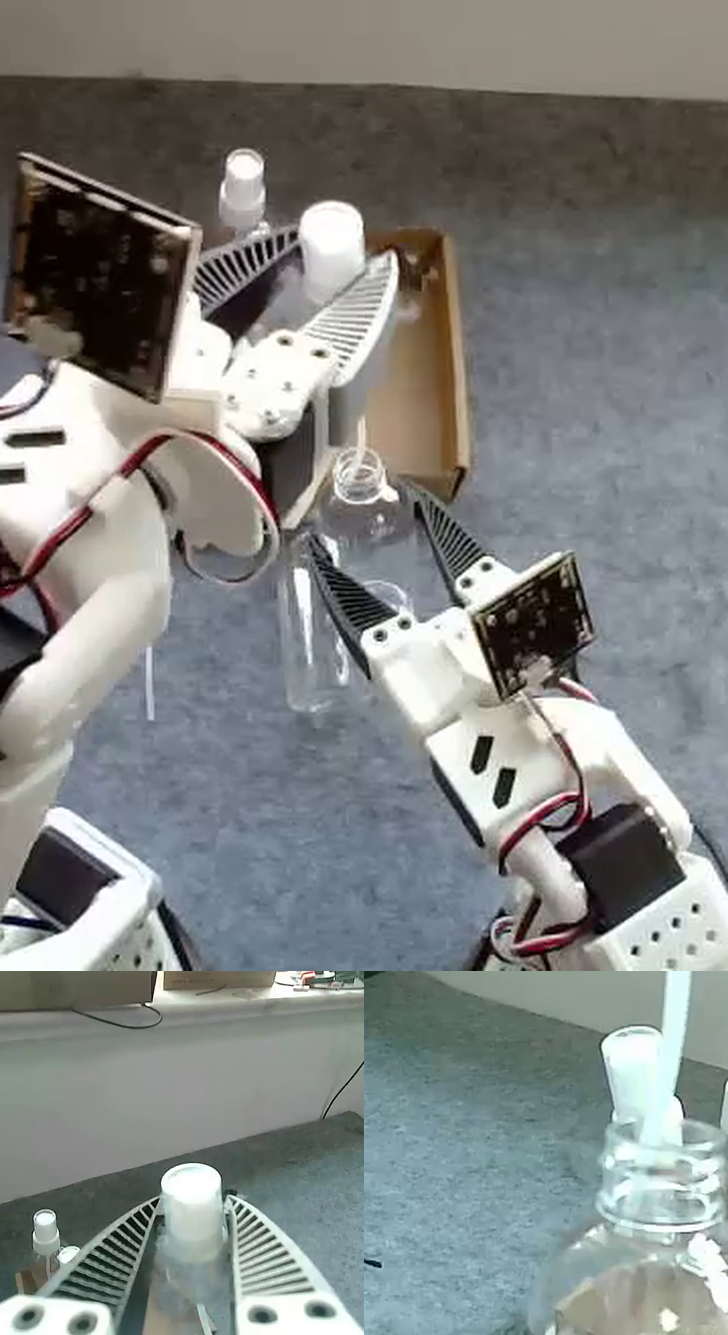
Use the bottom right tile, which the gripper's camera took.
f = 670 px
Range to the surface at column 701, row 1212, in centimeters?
9.7 cm.
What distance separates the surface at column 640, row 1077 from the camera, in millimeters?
194 mm.
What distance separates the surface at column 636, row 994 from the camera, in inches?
22.3 in.
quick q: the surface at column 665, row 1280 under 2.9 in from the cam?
No.
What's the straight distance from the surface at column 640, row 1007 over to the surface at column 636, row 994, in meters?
0.011 m.
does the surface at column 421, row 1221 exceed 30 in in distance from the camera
No.
